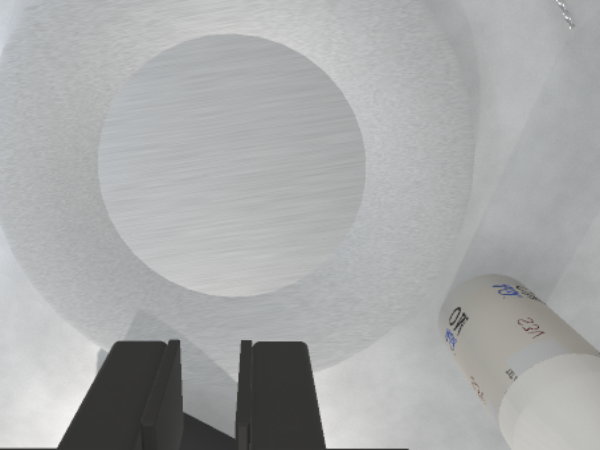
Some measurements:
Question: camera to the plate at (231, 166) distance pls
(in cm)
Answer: The camera is 29 cm from the plate at (231, 166).

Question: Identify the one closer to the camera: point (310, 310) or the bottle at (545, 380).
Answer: The bottle at (545, 380) is closer to the camera.

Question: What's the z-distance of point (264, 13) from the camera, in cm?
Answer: 27 cm or so.

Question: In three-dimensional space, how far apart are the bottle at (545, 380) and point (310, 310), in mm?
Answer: Straight line: 132 mm.

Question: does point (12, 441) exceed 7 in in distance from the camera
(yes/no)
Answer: yes

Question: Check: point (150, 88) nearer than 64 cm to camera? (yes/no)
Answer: yes

